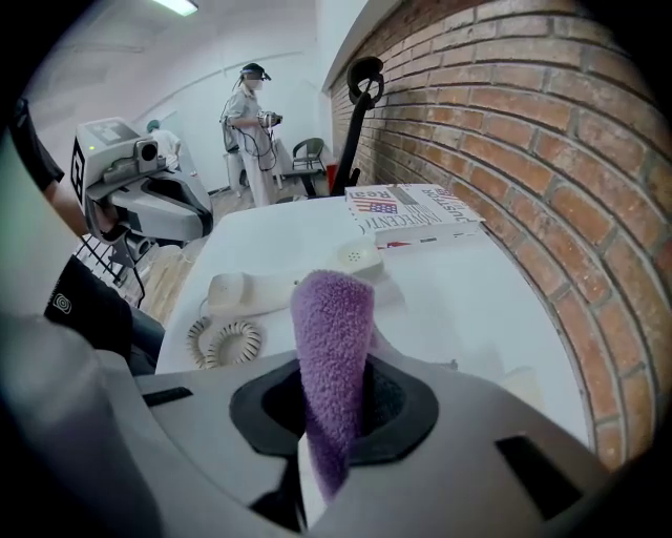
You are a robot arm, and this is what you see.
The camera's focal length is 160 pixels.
I'd like the distance from the camera to the folded purple cloth located at (334, 337). Use a full sentence.
The scene depth at the folded purple cloth located at (334, 337) is 2.6in.
What distance separates the point at (468, 291) from the camera? Tell me briefly.
The point at (468, 291) lies at roughly 7.3in from the camera.
Could you estimate how far the point at (456, 198) is from the camera? Tell me briefly.
Measured from the camera, the point at (456, 198) is 11.8in away.
When you look at this photo, can you tell me which of the two, the point at (322, 146) or the point at (428, 290), is positioned farther away from the camera that took it? Use a full sentence.
Measured from the camera, the farther of the point at (322, 146) and the point at (428, 290) is the point at (322, 146).
